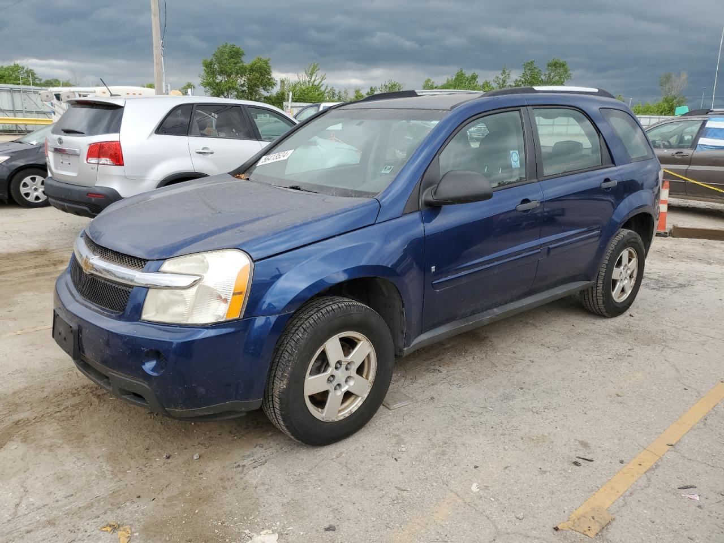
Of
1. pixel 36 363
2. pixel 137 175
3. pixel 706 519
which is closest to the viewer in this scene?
pixel 706 519

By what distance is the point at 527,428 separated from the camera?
337 centimetres

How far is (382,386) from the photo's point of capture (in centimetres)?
327

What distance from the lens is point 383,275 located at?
3.18 metres

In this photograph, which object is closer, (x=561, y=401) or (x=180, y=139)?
(x=561, y=401)

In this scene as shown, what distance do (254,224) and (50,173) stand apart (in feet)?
17.7

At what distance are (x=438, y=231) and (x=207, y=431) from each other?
65.4 inches

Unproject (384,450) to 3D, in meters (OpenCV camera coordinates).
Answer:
(0.11, 0.91, 3.13)

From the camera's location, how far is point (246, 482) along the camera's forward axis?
2865 mm

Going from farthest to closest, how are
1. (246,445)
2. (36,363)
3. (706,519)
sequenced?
(36,363) > (246,445) > (706,519)

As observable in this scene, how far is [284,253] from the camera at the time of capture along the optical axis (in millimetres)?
2852

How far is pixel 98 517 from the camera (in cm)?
260

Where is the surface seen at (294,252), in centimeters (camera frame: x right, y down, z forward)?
(-31, -9, 288)

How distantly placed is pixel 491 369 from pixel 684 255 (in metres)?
4.69

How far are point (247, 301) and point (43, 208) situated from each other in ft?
28.3

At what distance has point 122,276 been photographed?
9.29ft

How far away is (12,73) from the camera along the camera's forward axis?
7794cm

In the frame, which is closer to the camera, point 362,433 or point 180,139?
point 362,433

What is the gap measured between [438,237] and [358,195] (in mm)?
500

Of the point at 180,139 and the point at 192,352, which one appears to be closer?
the point at 192,352

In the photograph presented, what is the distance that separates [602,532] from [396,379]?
164 cm

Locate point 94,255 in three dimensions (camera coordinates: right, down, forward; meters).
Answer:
(-1.33, -0.08, 3.08)

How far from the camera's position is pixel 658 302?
5.61 metres
